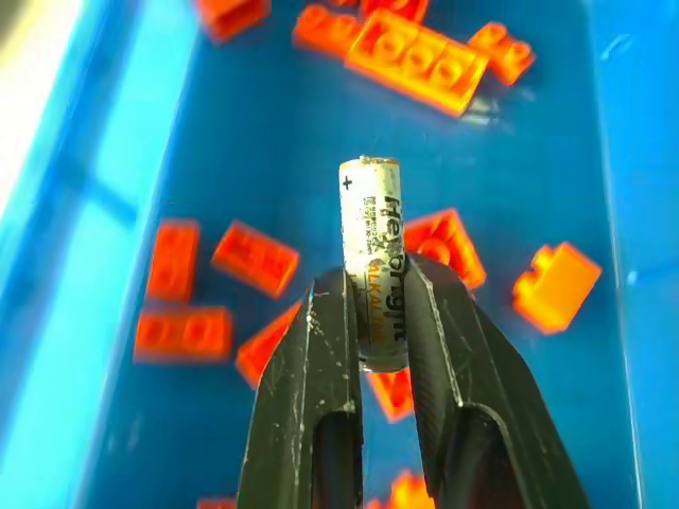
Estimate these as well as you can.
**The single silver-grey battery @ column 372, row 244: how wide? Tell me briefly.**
Best guess: 0.014 m.

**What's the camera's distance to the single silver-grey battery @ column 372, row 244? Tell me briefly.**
Depth: 0.093 m.

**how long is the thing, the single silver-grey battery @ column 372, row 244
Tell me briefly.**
Best guess, 0.049 m.

